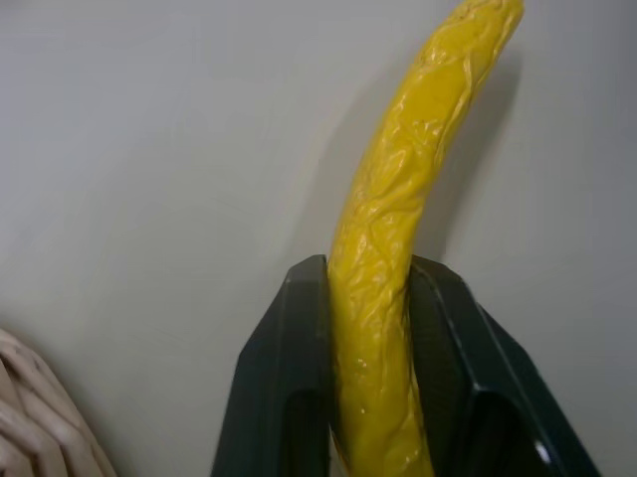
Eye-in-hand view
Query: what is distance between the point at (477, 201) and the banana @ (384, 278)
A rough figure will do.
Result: About 0.05 metres
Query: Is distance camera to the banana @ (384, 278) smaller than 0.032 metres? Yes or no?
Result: No
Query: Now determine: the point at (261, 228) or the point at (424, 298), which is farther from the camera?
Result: The point at (261, 228)
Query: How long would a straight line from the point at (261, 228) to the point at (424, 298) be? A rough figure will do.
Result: About 0.06 metres
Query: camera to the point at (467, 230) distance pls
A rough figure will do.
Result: About 0.11 metres
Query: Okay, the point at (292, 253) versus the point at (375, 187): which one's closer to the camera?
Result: The point at (375, 187)
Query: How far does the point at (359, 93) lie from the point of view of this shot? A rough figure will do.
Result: About 0.12 metres
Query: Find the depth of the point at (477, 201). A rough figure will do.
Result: About 0.11 metres
